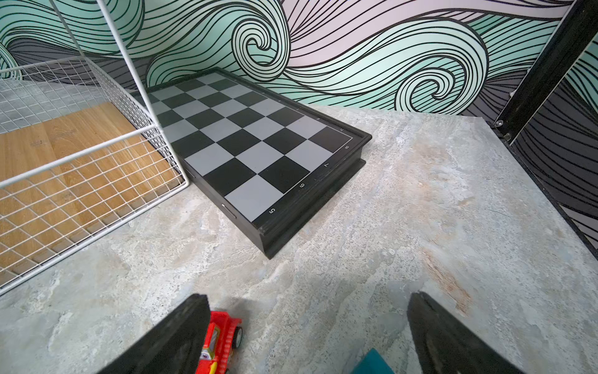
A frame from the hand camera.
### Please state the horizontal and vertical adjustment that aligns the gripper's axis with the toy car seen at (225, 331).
5.5 cm left; 6.5 cm down.

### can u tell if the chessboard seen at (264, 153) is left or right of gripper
Left.

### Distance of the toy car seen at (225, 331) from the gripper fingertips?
Approx. 8.9 cm.

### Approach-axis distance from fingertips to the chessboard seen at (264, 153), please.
Approx. 18.1 cm.

